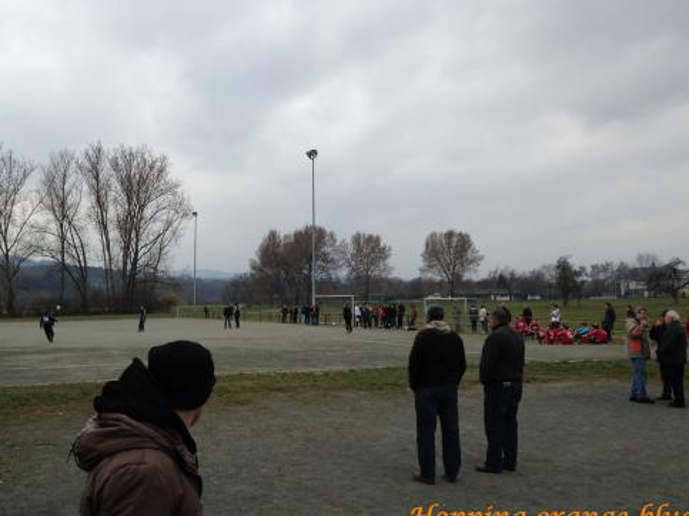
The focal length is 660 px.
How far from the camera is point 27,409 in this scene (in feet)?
35.8

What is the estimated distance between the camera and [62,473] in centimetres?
708

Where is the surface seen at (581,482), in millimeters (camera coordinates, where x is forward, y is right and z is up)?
(6969, 2436, -2315)

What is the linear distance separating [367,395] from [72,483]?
677 centimetres

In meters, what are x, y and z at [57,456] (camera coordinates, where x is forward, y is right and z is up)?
(7.86, -3.47, -2.41)

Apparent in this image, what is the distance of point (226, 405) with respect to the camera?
37.4 feet

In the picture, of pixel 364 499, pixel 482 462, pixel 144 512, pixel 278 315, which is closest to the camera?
pixel 144 512

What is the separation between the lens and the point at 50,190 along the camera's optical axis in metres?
71.1

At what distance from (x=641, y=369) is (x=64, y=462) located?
9586 millimetres

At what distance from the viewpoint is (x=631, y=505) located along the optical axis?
6.25 m

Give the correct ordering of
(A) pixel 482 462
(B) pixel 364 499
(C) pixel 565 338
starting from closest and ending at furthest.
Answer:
(B) pixel 364 499 < (A) pixel 482 462 < (C) pixel 565 338

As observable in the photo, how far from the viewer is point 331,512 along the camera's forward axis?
5.90 m

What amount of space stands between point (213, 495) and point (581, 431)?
5.64 metres

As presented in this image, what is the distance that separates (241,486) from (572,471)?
11.9ft

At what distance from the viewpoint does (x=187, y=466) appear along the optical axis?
2.17m

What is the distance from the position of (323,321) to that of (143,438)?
51.5 metres

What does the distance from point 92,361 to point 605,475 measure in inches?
606

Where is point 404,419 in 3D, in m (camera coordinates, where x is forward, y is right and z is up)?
(10.37, 0.93, -2.52)

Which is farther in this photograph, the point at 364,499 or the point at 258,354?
the point at 258,354

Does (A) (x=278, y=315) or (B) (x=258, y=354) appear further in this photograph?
(A) (x=278, y=315)

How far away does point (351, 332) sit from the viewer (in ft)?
116

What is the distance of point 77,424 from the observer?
9.76 m

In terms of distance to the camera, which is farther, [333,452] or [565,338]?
[565,338]
